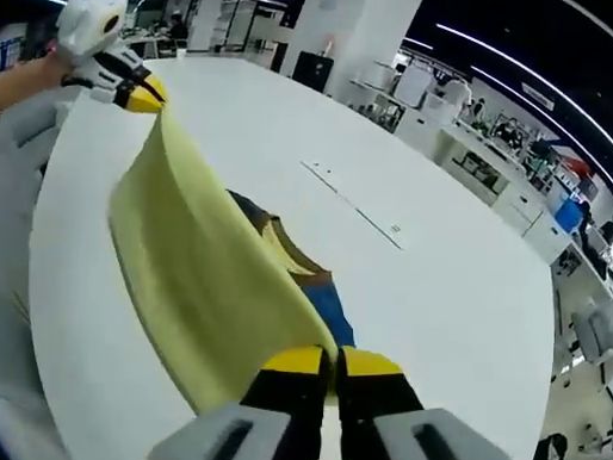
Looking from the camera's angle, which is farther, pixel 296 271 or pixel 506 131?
pixel 506 131

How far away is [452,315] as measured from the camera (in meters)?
0.340

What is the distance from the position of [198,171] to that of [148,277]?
128mm

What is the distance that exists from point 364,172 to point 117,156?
0.568 m

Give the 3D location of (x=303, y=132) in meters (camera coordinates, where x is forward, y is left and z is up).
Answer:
(0.682, 0.012, 0.276)

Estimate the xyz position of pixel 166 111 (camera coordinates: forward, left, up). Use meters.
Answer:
(0.223, 0.156, 0.128)

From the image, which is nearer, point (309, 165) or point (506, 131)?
point (309, 165)

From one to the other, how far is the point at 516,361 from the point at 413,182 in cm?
53.3

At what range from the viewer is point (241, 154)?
0.503 m

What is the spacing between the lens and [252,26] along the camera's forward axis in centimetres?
438.1

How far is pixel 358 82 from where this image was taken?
89.34 inches

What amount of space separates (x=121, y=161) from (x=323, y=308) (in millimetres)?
450

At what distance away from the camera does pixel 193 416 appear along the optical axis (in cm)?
16.4

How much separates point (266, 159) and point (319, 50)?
2.536 metres

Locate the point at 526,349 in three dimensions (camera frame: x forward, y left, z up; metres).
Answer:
(0.310, -0.425, -0.241)

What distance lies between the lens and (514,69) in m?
3.194

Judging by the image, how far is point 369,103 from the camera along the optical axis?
2.777 m

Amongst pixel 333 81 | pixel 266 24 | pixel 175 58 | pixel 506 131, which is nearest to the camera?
pixel 175 58

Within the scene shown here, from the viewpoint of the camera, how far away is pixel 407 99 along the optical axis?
2004 millimetres

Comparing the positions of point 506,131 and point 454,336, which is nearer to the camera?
point 454,336

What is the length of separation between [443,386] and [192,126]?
0.708 m

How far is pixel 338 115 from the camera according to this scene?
0.945 metres

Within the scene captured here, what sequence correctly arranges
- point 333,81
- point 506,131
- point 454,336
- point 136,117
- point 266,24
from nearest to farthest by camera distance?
point 454,336, point 136,117, point 333,81, point 506,131, point 266,24
